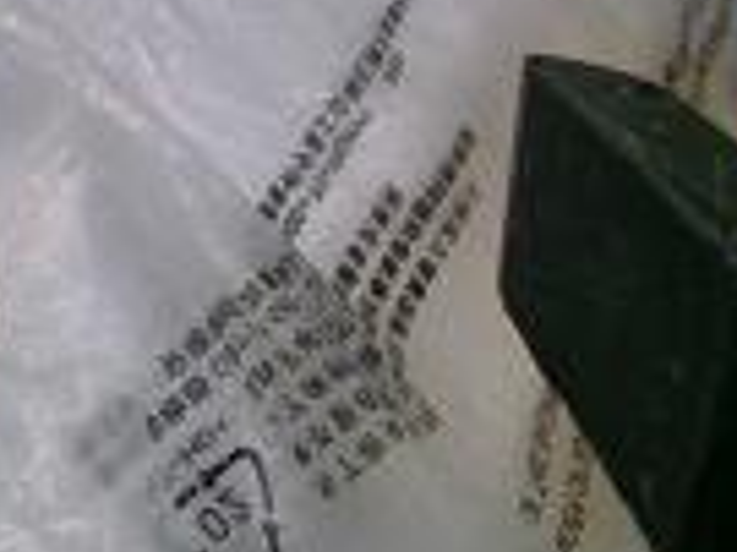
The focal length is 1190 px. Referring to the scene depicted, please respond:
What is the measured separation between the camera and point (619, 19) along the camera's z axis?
22.1 cm

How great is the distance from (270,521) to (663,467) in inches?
2.78

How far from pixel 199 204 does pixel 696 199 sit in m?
0.08

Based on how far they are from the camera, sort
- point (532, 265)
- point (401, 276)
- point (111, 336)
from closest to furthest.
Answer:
point (532, 265) < point (111, 336) < point (401, 276)

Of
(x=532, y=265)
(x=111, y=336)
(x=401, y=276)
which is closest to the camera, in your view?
(x=532, y=265)

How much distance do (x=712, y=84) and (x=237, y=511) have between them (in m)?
0.13

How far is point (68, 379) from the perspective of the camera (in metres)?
0.14

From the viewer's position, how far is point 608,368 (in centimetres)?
9.8

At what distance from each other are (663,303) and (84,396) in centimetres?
7.5

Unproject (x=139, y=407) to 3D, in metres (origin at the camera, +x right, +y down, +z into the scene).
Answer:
(-0.028, 0.016, 0.144)

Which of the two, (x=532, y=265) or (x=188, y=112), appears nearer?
(x=532, y=265)

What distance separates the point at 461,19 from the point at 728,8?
0.07 meters

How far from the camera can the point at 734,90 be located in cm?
23.4

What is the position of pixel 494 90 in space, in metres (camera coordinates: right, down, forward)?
(0.020, -0.030, 0.198)

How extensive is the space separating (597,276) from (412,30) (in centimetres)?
9.9

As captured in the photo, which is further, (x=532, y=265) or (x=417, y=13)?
(x=417, y=13)

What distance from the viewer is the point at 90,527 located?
138 millimetres

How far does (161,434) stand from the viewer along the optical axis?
0.15 meters

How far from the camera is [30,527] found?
133 mm

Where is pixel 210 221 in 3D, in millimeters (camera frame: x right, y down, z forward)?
(-20, -7, 150)

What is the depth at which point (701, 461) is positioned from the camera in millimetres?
87

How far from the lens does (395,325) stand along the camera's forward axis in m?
0.18

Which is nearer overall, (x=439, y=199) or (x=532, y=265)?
(x=532, y=265)
